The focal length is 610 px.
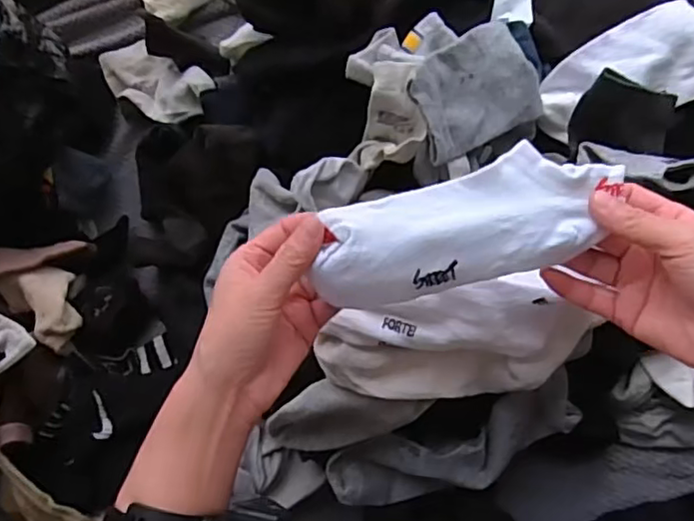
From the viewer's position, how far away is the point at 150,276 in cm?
65.1

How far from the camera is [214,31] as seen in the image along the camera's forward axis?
27.13 inches

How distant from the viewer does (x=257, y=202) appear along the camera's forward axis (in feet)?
1.73

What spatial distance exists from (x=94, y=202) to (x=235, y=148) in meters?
0.20

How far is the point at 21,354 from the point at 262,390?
307 mm

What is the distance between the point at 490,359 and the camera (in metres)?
0.45

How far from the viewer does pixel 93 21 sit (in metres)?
0.69

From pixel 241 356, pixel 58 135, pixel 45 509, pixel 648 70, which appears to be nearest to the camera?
pixel 241 356

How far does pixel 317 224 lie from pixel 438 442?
11.16 inches

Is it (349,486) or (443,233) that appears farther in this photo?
(349,486)

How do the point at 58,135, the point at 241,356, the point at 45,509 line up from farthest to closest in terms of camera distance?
the point at 58,135, the point at 45,509, the point at 241,356

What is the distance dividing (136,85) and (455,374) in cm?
46.7

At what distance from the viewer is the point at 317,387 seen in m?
0.48

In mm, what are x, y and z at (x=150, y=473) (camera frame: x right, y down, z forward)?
(-109, 118, 336)

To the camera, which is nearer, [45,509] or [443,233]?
[443,233]

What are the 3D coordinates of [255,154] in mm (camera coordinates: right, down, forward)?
(-86, -99, 570)

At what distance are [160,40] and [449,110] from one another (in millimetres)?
311

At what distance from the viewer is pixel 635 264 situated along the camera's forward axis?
0.36 metres

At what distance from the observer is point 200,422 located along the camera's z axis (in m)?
0.34

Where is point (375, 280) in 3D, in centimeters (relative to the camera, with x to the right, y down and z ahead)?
(1.7, 1.2, 36.1)

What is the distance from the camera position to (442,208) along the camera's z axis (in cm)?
36.0

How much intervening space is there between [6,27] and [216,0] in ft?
0.73

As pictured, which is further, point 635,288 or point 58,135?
point 58,135
